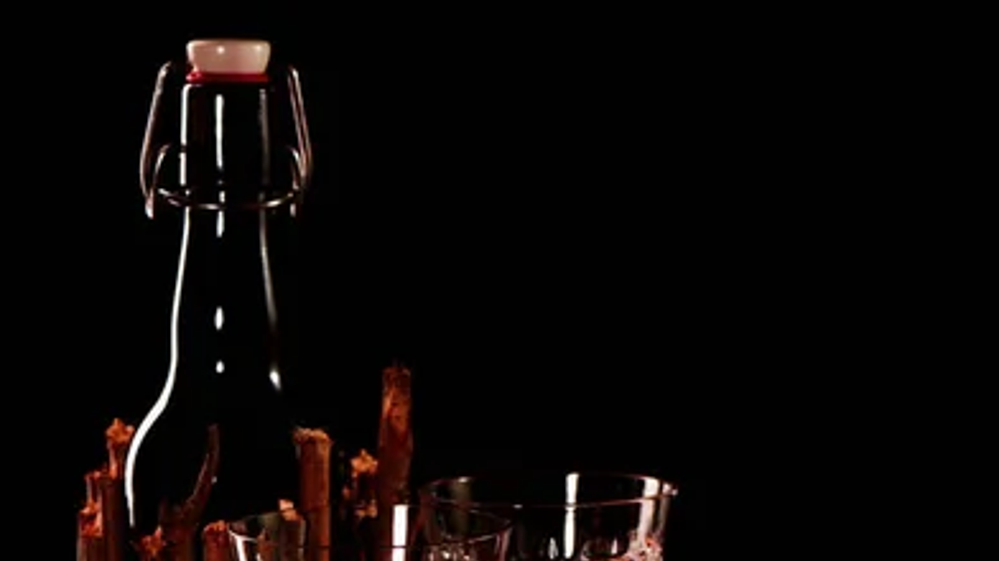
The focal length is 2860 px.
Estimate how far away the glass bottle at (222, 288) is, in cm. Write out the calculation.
Opposite edges: (250, 40), (228, 499)
Actual size ≈ 33.6 cm
Size in pixels = sqrt((250 - 228)^2 + (499 - 40)^2) = 460 px
Depth = focal length * actual size / size in pixels = 2860 * 33.6 / 460 = 208.9 cm
